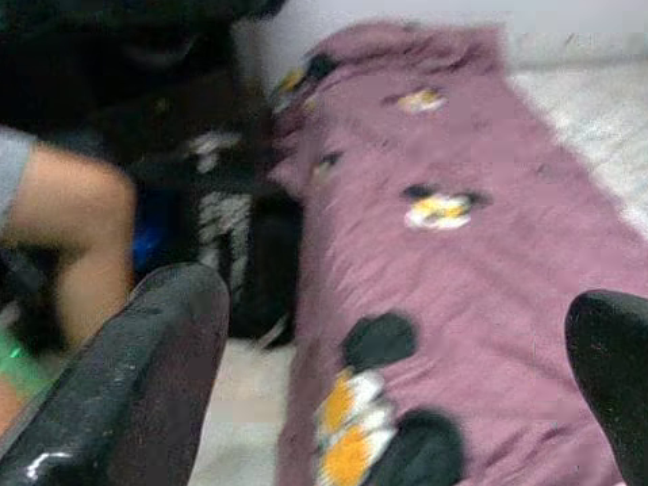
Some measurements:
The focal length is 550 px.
Camera distance of the spot at x=390, y=359 in centimeters?
Approximately 58.6 cm
The spot at x=520, y=440 and the spot at x=522, y=455: distance in centimeters?
Approximately 1.5 cm
Give me the range from the camera to the spot at x=520, y=440. In centimeters, please.
Approximately 46.3 cm
Answer this for the image: the spot at x=71, y=266 closer to the camera than the spot at x=417, y=328?
No
